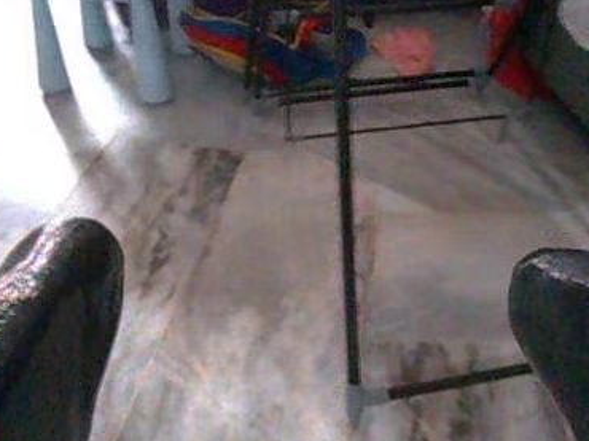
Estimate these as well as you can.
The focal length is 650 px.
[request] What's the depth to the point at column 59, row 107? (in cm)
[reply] Depth: 139.9 cm.
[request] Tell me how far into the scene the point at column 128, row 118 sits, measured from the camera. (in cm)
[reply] About 136.9 cm from the camera.
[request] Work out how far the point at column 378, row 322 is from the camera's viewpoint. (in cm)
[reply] It's about 97.7 cm away.
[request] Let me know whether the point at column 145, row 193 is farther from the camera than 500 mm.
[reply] Yes
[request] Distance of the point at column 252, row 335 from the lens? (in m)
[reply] Around 0.955 m.
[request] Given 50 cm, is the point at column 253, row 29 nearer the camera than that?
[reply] No
